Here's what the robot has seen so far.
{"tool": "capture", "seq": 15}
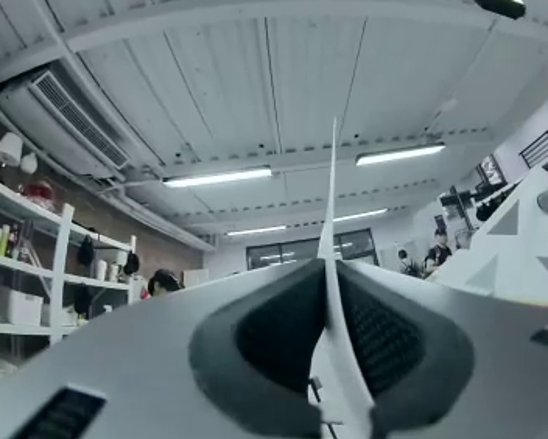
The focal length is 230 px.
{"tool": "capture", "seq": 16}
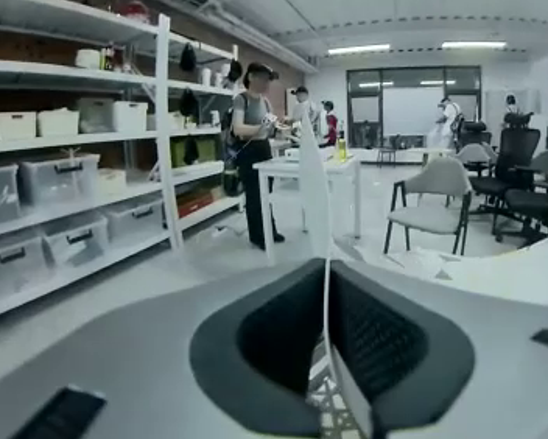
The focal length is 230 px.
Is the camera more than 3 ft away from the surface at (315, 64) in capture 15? Yes.
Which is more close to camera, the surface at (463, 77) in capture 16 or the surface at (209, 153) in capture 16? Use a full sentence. Comparing the surface at (463, 77) in capture 16 and the surface at (209, 153) in capture 16, the smaller distance from the camera belongs to the surface at (209, 153) in capture 16.
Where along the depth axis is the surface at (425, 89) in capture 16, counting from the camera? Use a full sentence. Along the camera's viewing axis, the surface at (425, 89) in capture 16 is 12.5 ft out.
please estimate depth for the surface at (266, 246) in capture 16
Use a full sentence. The image puts the surface at (266, 246) in capture 16 at a depth of 5.6 ft.
